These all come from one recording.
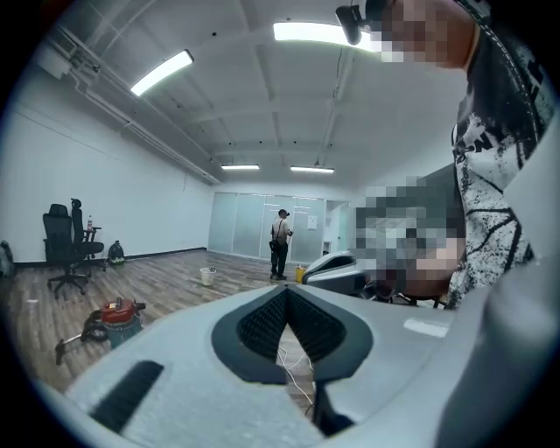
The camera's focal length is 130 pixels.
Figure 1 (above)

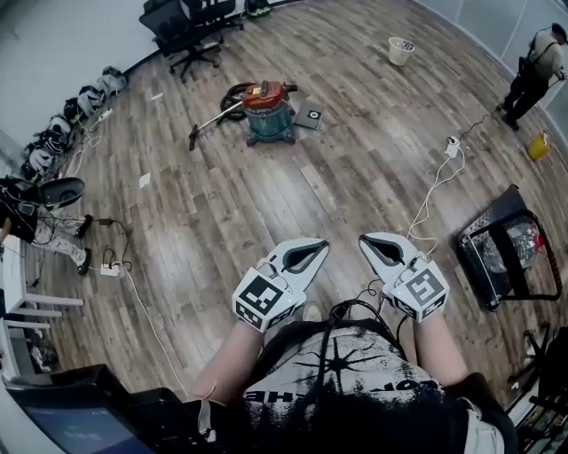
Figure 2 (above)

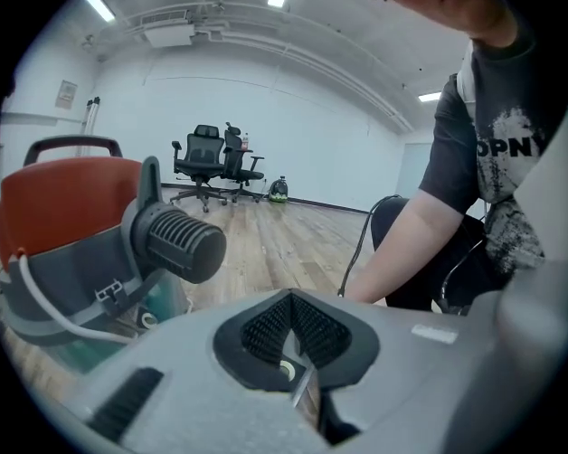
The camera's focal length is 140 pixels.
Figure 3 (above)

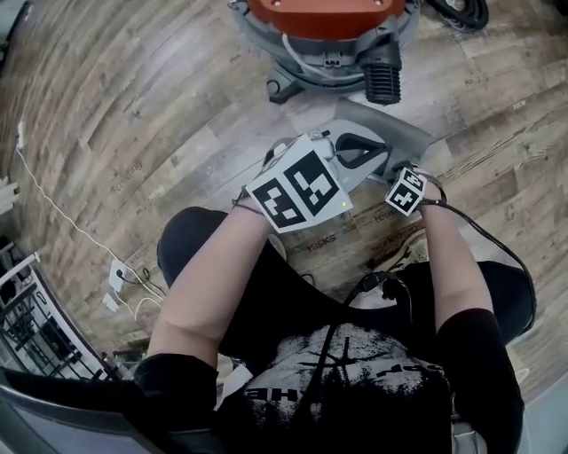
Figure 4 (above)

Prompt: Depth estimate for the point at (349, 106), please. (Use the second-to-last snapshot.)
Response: It's about 2.31 metres away.

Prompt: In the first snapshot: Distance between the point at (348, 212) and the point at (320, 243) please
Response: Estimated: 1.55 metres.

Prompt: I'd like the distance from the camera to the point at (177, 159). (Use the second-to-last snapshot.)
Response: 1.04 metres from the camera.

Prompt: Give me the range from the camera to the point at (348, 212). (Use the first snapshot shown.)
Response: The depth is 4.53 metres.

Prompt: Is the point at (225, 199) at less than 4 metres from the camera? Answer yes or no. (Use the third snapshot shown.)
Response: yes

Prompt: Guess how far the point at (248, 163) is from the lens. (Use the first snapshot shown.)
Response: Close to 4.75 metres.

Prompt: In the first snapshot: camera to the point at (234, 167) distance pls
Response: Around 3.60 metres.

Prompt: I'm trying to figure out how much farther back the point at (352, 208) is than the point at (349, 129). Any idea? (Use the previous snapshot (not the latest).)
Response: The gap is 0.79 metres.

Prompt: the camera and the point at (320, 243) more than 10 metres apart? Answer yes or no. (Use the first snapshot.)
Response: no

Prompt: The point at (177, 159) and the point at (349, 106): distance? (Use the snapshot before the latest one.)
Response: Estimated: 3.54 metres.

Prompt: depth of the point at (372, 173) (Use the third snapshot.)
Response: Looks like 3.10 metres.

